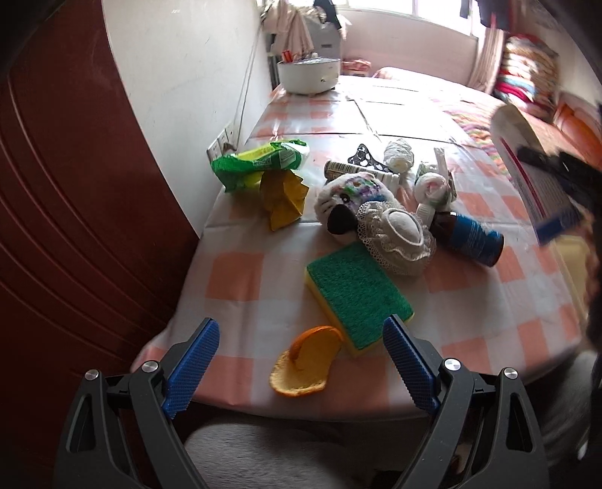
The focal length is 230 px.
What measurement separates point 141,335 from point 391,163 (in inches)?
16.24

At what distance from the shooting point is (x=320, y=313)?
0.207 metres

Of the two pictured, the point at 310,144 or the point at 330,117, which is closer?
the point at 310,144

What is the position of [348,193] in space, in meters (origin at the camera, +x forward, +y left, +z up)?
(0.231, -0.050, 0.065)

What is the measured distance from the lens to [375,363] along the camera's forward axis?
0.174 meters

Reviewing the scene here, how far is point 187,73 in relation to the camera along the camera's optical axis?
0.446m

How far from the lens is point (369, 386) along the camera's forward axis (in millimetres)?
163

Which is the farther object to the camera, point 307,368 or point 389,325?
point 307,368

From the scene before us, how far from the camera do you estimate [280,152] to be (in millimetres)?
218

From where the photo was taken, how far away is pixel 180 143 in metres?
0.504

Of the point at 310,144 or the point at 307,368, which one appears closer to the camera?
the point at 307,368

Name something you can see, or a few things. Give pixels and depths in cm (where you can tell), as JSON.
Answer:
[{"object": "lace cap", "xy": [397, 237]}, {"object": "orange peel", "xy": [305, 367], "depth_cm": 16.3}, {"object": "green sponge", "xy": [358, 290], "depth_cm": 18.7}, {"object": "green bag", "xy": [260, 164], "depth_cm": 22.2}]

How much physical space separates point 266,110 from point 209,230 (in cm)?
44.9

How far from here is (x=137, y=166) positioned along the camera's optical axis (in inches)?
8.08

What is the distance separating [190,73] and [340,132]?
19.53 inches

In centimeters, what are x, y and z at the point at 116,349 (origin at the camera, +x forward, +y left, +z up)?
(19.0, 21.7, -11.0)

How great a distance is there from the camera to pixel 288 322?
0.203 metres

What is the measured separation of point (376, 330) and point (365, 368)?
0.038 m
